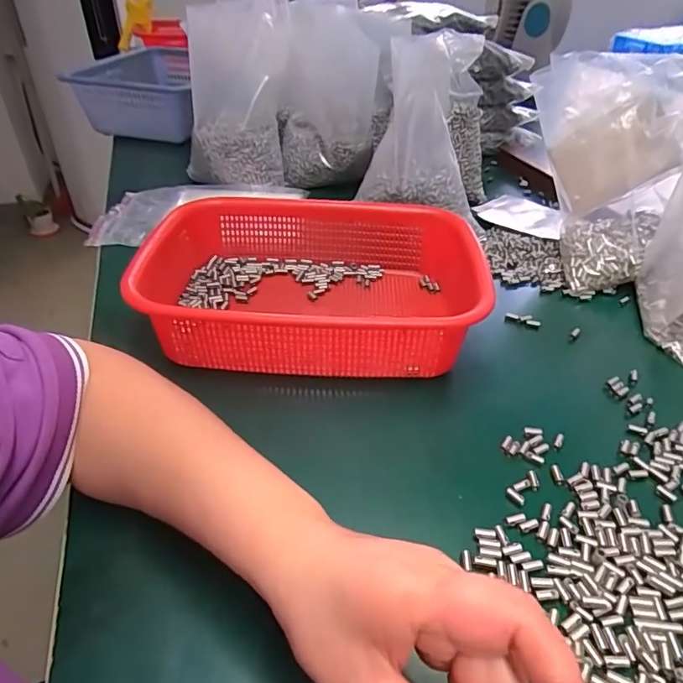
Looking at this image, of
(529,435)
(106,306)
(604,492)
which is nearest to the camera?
(604,492)

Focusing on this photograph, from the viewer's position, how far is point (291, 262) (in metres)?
0.56

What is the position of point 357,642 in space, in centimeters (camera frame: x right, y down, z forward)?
(0.6, 10.9, 18.8)

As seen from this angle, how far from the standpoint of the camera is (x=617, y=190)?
21.13 inches

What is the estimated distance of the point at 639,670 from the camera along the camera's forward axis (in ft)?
0.83

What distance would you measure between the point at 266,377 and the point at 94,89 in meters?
0.71

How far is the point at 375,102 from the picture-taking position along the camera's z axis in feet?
2.73

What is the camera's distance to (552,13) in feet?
3.32

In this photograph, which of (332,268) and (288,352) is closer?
(288,352)

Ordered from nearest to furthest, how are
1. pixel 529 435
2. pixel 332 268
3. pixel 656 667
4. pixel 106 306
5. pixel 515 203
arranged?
pixel 656 667, pixel 529 435, pixel 332 268, pixel 106 306, pixel 515 203

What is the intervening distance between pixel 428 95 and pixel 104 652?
1.702ft

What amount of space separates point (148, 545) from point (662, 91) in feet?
1.82

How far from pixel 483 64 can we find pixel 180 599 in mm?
818

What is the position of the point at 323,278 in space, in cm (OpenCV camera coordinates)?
(-1.9, -6.5, 53.9)

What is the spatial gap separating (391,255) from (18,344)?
36.6cm

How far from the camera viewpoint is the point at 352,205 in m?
0.55

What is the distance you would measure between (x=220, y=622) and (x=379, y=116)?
785mm

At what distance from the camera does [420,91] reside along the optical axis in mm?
507

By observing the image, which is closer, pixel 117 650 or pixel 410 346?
pixel 117 650

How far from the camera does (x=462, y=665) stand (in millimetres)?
182

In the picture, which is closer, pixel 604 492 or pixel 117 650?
pixel 117 650

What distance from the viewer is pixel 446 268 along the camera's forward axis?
1.765ft

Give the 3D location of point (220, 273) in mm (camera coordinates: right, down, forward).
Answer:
(-128, -71, 545)
